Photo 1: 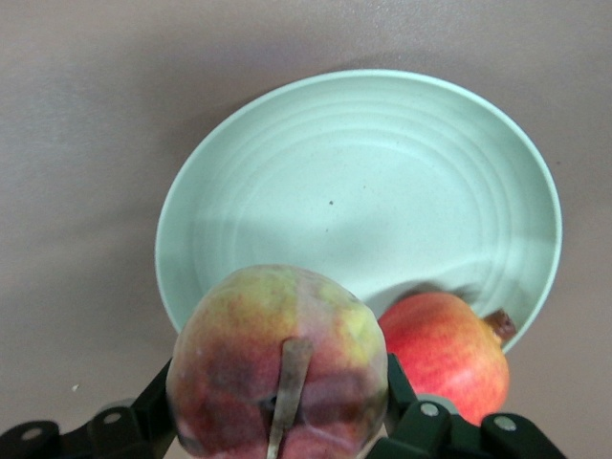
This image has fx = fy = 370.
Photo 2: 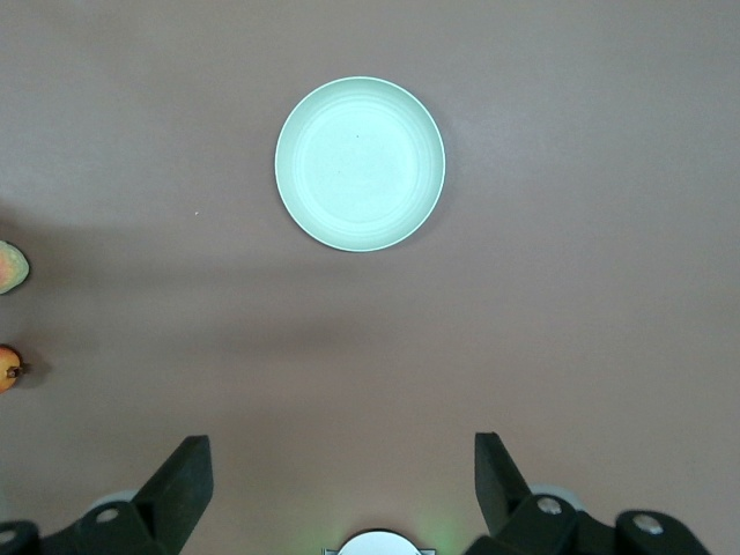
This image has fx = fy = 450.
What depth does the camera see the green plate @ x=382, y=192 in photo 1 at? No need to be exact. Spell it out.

two hundred twelve millimetres

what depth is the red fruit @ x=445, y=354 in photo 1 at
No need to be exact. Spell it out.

one hundred ninety-three millimetres

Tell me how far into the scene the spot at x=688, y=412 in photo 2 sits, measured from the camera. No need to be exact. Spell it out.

six hundred sixty-one millimetres

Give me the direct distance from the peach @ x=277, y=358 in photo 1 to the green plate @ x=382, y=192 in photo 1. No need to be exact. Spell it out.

one hundred thirty millimetres

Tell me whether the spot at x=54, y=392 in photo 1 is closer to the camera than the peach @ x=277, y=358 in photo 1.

no

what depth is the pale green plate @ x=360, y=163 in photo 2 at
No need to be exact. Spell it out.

six hundred seven millimetres

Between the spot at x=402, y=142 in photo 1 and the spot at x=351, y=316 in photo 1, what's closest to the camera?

the spot at x=351, y=316 in photo 1

